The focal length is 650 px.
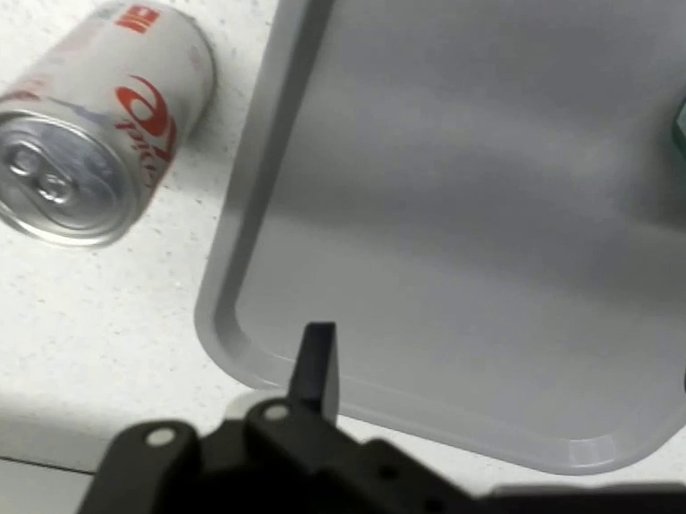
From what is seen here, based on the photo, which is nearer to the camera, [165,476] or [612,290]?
[165,476]

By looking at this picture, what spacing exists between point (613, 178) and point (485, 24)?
99mm

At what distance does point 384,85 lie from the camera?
29.3 centimetres

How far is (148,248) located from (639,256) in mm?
265

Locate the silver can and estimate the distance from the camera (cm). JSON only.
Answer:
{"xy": [97, 119], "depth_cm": 21.1}

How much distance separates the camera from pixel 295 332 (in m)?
0.40

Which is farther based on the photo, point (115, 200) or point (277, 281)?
point (277, 281)

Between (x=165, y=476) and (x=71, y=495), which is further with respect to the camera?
(x=71, y=495)

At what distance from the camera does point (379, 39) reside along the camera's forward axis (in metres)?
0.28

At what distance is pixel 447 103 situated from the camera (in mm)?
294

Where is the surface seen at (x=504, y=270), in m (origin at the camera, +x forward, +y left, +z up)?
(0.349, -0.088, -0.007)

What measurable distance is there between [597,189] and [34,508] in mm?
445

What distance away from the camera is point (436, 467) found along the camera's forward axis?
1.528ft

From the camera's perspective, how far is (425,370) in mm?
403

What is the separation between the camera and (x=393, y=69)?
287 millimetres

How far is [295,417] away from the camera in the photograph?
0.11m

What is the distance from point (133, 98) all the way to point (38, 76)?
2.9 centimetres

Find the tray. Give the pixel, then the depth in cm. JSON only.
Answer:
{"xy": [475, 189], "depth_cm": 31.9}

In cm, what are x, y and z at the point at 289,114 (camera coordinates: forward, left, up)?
(30.1, 2.4, 6.5)
